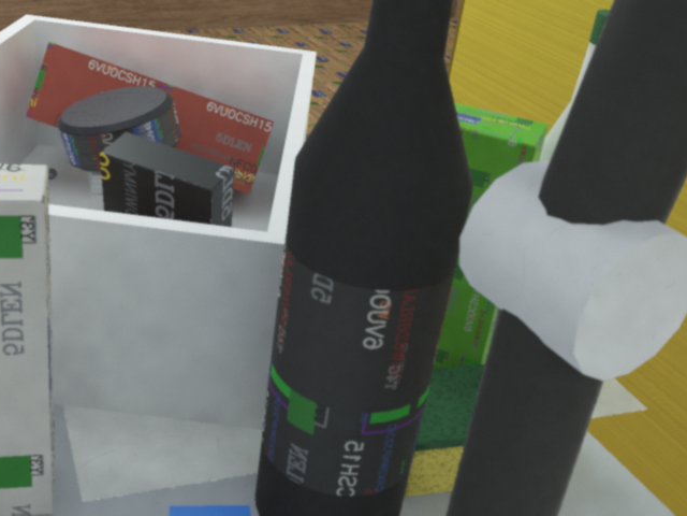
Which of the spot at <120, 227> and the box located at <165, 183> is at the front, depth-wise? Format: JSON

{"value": "spot at <120, 227>"}

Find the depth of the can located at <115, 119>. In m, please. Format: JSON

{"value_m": 0.599}

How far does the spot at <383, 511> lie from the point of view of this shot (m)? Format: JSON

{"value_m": 0.421}

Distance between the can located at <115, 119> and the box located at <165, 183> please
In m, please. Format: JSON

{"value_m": 0.075}

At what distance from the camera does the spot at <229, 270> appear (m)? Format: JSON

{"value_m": 0.451}

